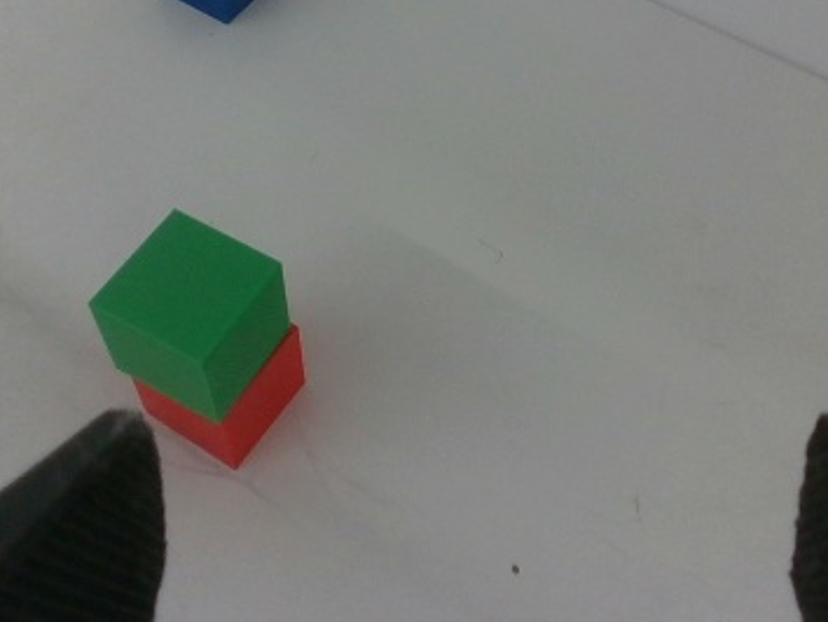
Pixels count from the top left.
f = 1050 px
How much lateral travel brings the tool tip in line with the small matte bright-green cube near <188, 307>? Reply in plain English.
Around 9.5 centimetres to the left.
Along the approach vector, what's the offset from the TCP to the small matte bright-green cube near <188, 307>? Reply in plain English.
Around 24.9 centimetres to go.
